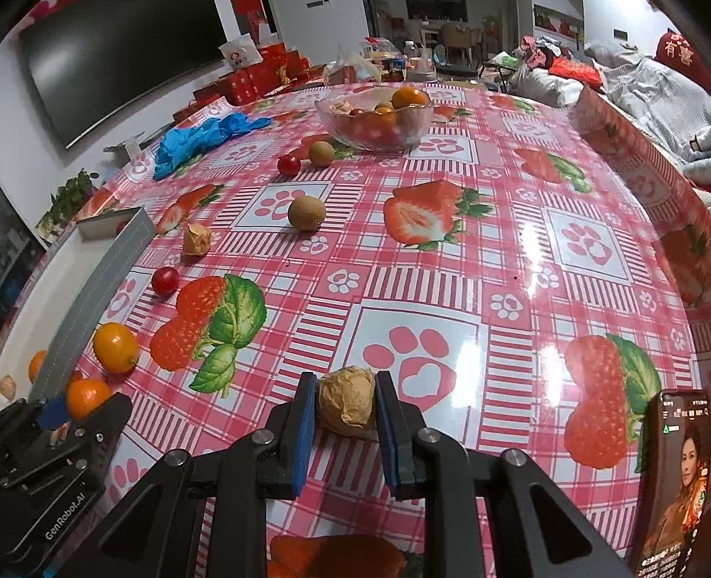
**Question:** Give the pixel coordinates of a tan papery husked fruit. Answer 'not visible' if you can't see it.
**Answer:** [347, 401]

